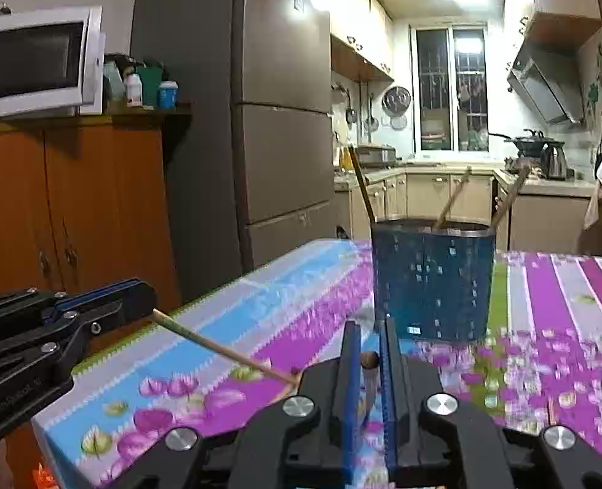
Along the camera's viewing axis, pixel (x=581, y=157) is 1.892 m out.
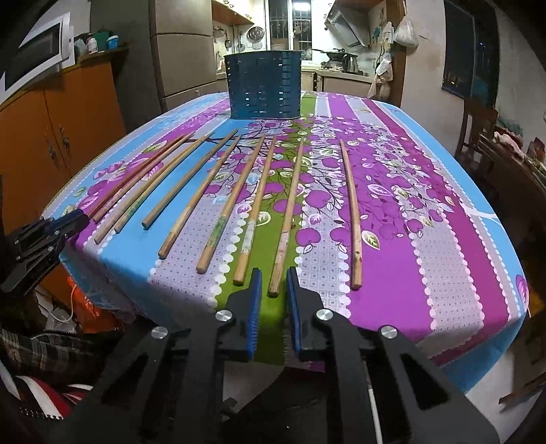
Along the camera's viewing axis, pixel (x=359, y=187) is 0.202 m out.
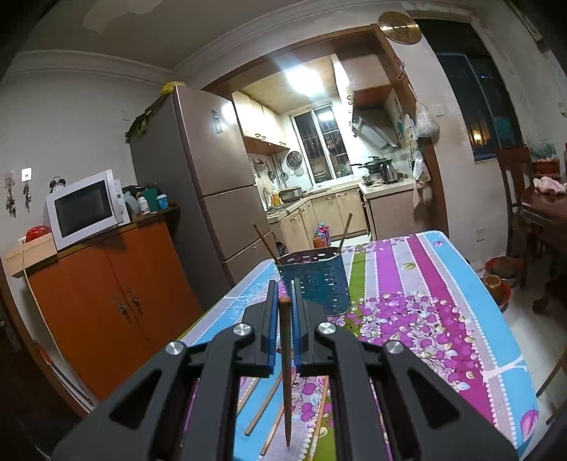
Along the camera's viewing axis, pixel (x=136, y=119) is 1.048 m out.
